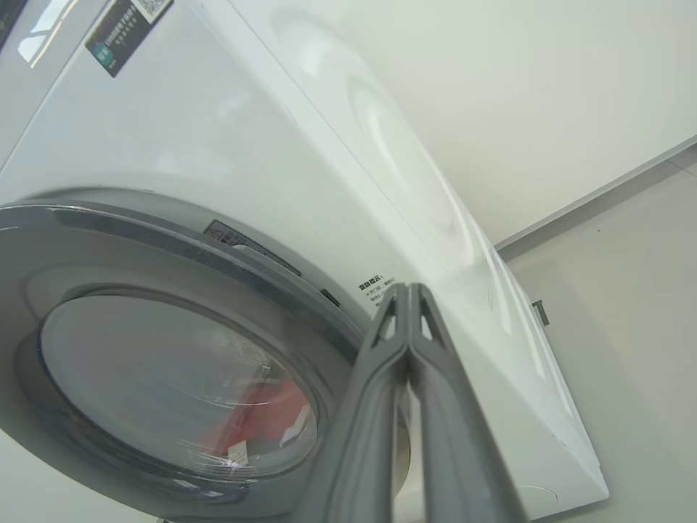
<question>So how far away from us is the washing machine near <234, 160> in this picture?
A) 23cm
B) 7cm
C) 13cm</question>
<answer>A</answer>
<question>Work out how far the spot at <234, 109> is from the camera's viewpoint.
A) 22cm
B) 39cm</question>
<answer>A</answer>
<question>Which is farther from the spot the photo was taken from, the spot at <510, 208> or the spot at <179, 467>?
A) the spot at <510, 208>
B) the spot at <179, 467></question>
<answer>A</answer>
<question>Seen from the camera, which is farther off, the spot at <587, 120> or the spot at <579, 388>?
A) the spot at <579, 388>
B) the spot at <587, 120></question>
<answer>B</answer>
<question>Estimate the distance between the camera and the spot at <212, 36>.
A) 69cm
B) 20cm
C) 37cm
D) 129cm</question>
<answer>B</answer>
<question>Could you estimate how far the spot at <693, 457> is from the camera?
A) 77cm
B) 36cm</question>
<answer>B</answer>
